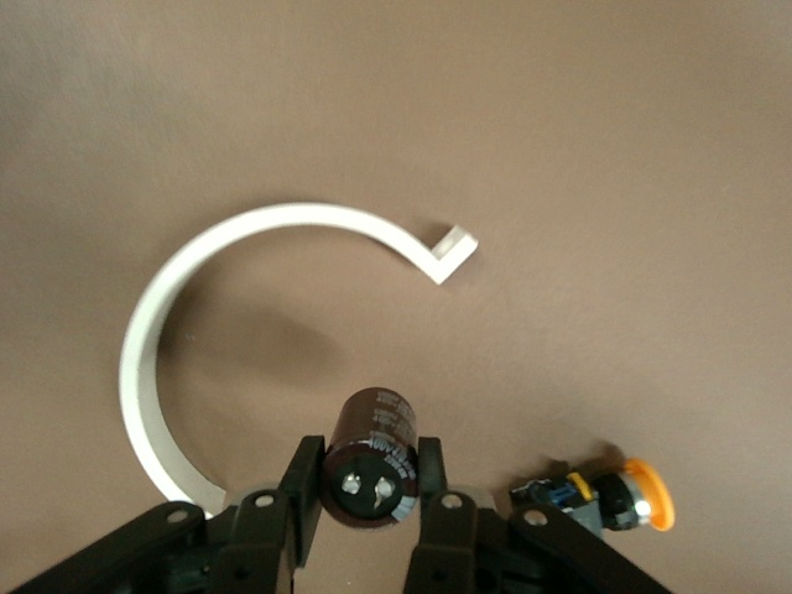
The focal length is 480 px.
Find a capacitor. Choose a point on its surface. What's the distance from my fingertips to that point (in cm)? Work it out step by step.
Where the fingertips would meet: at (369, 483), depth: about 16.4 cm
Capacitor: at (373, 452), depth: about 13.9 cm
Forward = object depth - fingertip depth = 13.9 - 16.4 = -2.5 cm
Right of the fingertips: about 0.3 cm
Down from the fingertips: about -1.9 cm
Straight-line distance = sqrt(forward^2 + right^2 + down^2) = sqrt((-2.5)^2 + 0.3^2 + (-1.9)^2) = 3.2 cm
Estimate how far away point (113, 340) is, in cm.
21.4
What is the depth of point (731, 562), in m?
0.304
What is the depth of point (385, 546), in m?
0.258
